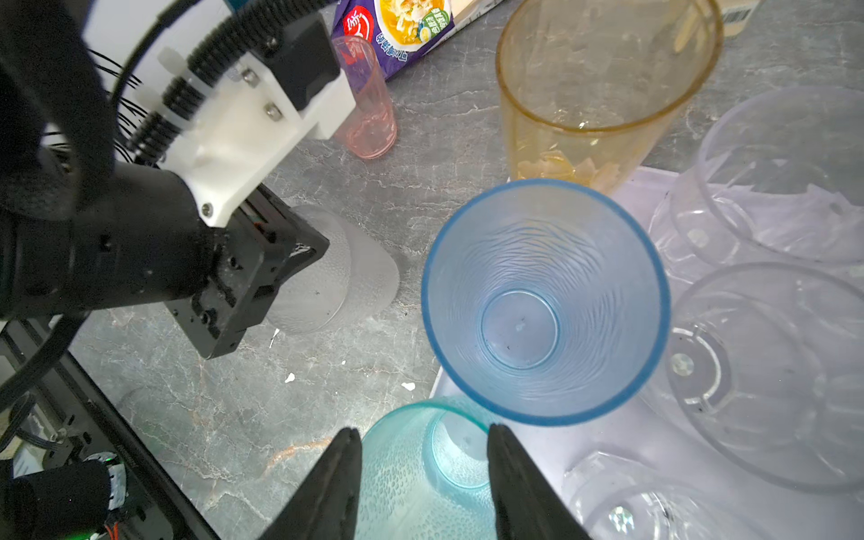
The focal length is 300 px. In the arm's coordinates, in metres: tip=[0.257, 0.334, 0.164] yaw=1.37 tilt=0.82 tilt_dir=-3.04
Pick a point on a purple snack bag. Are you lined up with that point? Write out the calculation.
Purple snack bag: pixel (403, 27)
Where the gripper would land, going straight down: (480, 397)
Gap right in the image ~ -0.060 m
Gap up in the image ~ 0.364 m
Image right, in the arm's axes = (cos(yaw), sin(yaw)) = (cos(1.37), sin(1.37)) = (0.199, 0.980)
Image up, in the arm's axes = (-sin(yaw), cos(yaw)) = (-0.980, 0.199)
Move = gap right * image right + gap up * image up = -0.060 * (0.199, 0.980) + 0.364 * (-0.980, 0.199) = (-0.369, 0.014) m
New position = tip + move = (0.257, 0.334) + (-0.369, 0.014) = (-0.112, 0.348) m
Distance to move = sqrt((-0.369)**2 + 0.014**2) = 0.369 m
Lined up (within 0.02 m)? 0.369 >= 0.02, so no
